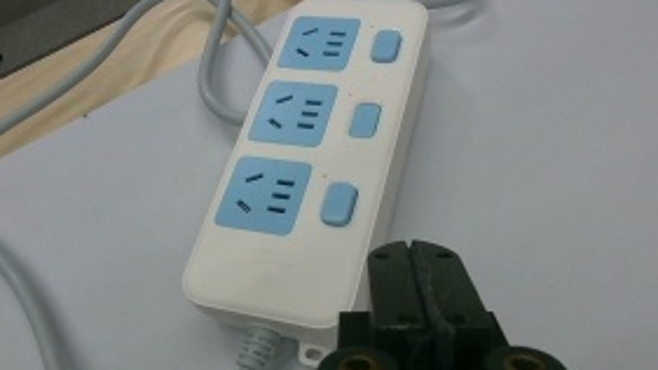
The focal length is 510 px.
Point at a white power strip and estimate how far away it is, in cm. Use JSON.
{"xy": [303, 202], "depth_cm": 20.4}
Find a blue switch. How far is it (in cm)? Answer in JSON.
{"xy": [340, 193], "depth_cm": 20.1}
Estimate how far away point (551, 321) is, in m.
0.20
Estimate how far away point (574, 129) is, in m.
0.23
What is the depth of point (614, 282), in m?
0.20
